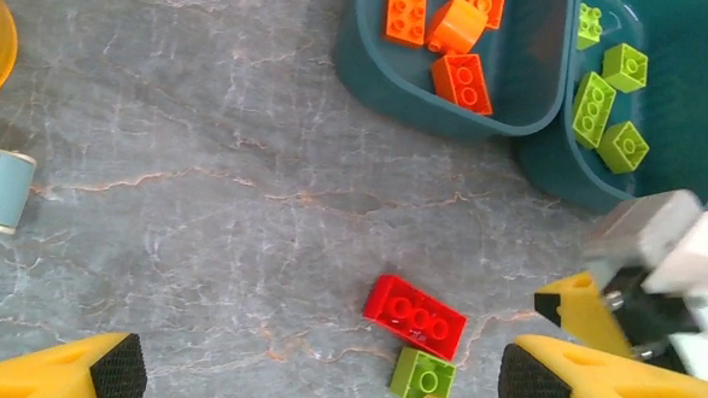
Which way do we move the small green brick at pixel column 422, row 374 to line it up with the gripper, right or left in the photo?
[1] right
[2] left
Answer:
[2]
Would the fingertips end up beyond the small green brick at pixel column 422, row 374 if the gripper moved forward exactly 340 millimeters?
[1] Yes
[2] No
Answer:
[1]
